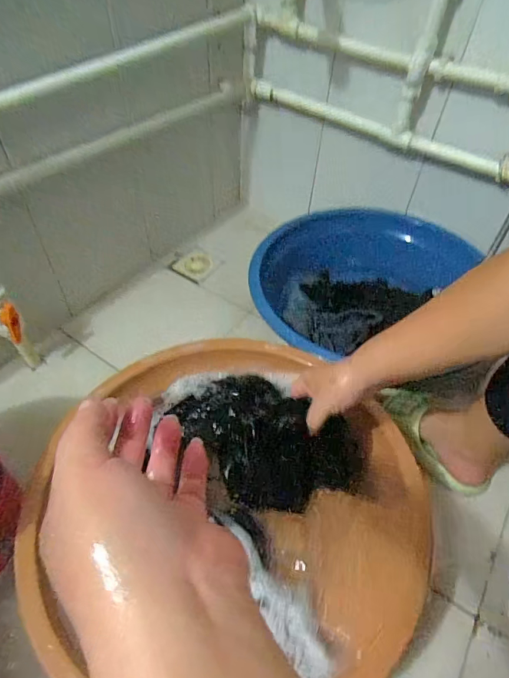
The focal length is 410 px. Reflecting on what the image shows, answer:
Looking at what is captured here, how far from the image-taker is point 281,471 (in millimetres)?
577

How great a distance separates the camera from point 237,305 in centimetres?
98.8

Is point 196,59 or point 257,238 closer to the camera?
point 196,59

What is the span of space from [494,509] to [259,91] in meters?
0.99

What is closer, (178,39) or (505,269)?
(505,269)

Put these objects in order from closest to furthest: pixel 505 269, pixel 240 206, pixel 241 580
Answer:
pixel 241 580 → pixel 505 269 → pixel 240 206

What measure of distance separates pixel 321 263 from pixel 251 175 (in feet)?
1.09

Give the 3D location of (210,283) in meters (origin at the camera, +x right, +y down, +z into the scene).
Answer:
(-0.109, -0.137, 1.021)

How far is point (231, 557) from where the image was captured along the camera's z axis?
147 mm

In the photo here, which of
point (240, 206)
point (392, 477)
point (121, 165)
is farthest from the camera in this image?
point (240, 206)

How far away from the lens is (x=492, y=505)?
703 millimetres

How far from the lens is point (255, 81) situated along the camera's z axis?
957 millimetres

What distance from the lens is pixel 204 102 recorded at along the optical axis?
913 mm

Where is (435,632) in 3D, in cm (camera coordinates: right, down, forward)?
(24.6, 40.0, 56.0)

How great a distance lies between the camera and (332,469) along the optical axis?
0.58 meters

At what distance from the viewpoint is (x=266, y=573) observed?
0.47m

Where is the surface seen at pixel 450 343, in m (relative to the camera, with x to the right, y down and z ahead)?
(0.182, 0.004, 0.383)

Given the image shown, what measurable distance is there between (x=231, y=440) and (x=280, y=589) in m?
0.20

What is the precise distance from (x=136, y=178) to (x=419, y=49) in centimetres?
70.1

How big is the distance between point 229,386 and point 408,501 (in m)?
0.31

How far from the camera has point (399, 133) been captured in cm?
82.8

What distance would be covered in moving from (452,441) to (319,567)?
0.33 meters

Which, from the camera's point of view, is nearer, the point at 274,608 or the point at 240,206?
the point at 274,608
